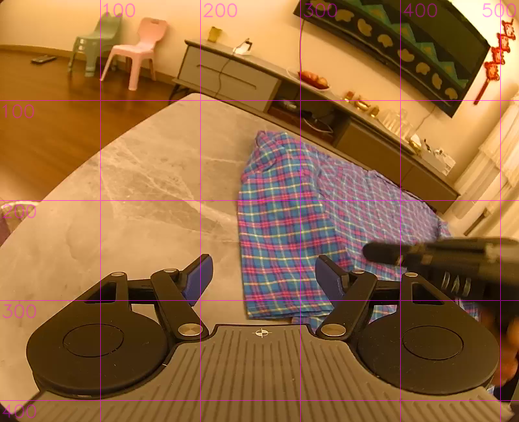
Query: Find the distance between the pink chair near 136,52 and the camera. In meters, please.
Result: About 1.25 metres from the camera.
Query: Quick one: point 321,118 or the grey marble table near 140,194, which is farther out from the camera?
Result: Probably point 321,118.
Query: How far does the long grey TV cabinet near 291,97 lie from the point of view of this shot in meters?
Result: Approximately 1.58 metres.
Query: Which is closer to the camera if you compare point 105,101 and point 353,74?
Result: That would be point 105,101.
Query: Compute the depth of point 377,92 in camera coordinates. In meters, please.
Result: Roughly 1.54 metres.
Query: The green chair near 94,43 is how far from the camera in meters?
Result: It's 1.20 metres away.
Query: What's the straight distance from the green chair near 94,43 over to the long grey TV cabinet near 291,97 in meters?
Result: approx 1.63 metres
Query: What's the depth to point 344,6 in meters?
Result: 1.11 metres.
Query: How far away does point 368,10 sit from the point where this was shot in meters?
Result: It's roughly 1.10 metres from the lens.
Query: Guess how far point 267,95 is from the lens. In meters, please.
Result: Estimated at 1.36 metres.
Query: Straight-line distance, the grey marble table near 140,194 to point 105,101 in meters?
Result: Around 1.49 metres.
